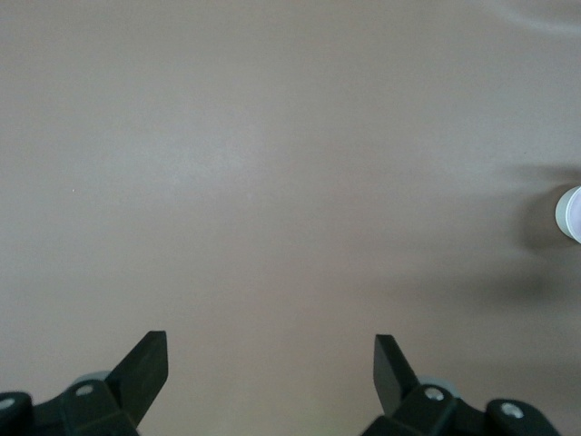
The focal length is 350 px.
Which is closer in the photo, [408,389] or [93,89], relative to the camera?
[408,389]

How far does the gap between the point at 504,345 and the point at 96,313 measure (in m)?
0.80

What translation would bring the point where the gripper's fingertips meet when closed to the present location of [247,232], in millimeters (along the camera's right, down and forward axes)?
(-77, -43, 508)

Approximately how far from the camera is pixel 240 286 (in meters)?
0.68

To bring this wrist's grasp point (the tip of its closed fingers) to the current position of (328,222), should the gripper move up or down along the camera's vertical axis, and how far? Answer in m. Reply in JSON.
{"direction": "up", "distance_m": 0.062}

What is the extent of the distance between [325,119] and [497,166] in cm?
32.7

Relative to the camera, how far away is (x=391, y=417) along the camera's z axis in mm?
90

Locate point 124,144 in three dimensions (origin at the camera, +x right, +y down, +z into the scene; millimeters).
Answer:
(-324, -148, 672)

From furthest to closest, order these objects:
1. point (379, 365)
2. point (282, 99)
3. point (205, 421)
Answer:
1. point (205, 421)
2. point (282, 99)
3. point (379, 365)

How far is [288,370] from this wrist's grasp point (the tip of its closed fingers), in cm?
57.1

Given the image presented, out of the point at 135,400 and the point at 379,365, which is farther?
the point at 379,365

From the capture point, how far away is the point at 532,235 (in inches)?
25.48

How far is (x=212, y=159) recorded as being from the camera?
66.6cm

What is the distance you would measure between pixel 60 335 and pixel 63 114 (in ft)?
1.44

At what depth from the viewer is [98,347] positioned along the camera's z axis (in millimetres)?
704

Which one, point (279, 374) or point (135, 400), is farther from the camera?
point (279, 374)

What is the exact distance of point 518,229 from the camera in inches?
25.50

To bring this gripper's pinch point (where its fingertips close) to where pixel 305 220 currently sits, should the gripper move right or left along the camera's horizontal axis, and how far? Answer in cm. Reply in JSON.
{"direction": "right", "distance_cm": 3.3}

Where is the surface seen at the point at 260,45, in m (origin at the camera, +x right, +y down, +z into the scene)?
(-0.060, -0.325, 0.647)

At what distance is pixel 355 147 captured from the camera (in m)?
0.65

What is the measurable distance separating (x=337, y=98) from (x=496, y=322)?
1.695ft

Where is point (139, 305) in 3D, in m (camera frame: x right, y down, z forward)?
(-0.305, 0.166, 0.693)

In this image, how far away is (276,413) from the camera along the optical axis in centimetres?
69.5

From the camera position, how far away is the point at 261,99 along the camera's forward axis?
65.4 cm

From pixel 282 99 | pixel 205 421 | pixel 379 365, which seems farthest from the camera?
pixel 205 421

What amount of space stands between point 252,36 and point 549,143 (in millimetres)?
577

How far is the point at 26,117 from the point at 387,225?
725 mm
